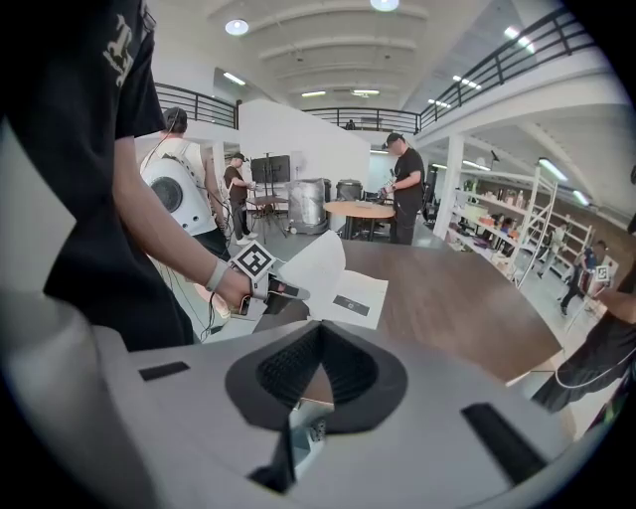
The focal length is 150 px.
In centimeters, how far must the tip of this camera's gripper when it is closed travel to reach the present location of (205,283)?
26.0

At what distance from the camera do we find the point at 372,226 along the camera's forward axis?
2083 mm

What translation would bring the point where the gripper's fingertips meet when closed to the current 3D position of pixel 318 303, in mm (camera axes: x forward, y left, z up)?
(315, -4, -107)

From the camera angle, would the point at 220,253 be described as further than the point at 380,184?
No

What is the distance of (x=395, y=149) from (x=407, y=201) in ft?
2.052

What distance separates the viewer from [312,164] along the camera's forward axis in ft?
12.369

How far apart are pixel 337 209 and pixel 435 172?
25.974ft

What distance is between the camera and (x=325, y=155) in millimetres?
3617

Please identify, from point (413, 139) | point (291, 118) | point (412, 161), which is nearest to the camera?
point (412, 161)

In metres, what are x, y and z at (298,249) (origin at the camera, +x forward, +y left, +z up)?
(2.455, 0.345, -0.002)

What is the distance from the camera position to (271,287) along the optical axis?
0.318 meters

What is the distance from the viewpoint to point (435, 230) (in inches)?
118.61

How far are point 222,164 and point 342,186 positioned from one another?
11.676ft

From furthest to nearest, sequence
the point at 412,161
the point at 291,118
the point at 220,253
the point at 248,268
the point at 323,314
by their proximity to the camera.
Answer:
the point at 291,118, the point at 412,161, the point at 220,253, the point at 323,314, the point at 248,268

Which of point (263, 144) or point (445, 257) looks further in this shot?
point (263, 144)

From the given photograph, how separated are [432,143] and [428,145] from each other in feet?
1.141

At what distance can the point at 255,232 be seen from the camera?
312.0cm

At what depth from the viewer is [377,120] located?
156.75 inches

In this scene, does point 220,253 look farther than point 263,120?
No

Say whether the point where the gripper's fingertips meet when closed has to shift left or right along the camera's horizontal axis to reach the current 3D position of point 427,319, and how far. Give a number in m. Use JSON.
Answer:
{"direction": "right", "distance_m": 0.350}

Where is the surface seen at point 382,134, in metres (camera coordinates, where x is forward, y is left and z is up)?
(3.984, -2.048, 3.736)

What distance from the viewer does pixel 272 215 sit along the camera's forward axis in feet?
13.430

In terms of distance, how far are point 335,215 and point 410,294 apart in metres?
2.379

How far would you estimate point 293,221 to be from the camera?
2.954 meters

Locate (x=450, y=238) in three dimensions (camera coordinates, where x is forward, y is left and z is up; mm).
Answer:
(2762, -2987, 245)

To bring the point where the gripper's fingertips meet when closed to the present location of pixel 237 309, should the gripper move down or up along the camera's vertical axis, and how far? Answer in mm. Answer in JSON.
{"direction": "down", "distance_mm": 79}

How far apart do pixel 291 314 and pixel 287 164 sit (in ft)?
13.486
